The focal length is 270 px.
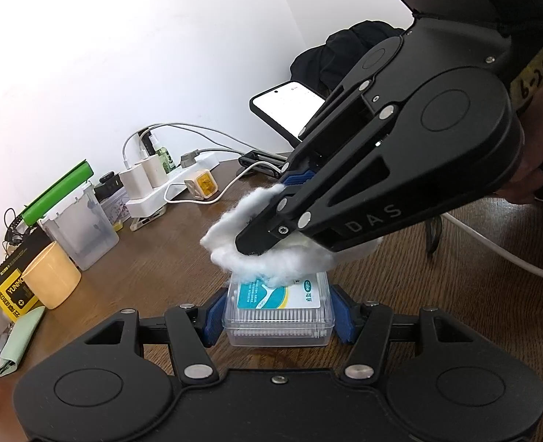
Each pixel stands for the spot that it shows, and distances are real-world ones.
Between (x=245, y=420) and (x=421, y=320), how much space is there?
0.069 metres

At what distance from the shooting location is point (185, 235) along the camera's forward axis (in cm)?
36.8

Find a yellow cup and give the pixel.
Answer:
(53, 281)

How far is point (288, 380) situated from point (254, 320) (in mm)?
68

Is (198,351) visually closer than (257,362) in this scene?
Yes

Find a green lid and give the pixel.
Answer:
[57, 192]

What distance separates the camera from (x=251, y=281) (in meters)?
0.144

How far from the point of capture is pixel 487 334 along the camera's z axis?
4.35 inches

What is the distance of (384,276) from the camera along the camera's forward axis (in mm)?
185

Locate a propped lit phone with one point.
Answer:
(291, 105)

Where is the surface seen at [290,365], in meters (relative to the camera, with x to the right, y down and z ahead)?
(0.011, 0.085, 0.151)

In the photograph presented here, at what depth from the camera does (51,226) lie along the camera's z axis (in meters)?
0.336

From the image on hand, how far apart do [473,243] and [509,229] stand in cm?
3.9

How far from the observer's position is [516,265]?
13.4cm

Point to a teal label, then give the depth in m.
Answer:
(255, 295), 0.137 m

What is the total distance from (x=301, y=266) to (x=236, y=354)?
8.7 centimetres

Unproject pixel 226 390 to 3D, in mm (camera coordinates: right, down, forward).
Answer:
(-11, 39, 56)

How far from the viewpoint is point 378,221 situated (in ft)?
0.256

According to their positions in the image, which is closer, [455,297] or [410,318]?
[410,318]

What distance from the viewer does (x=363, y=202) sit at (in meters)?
0.074
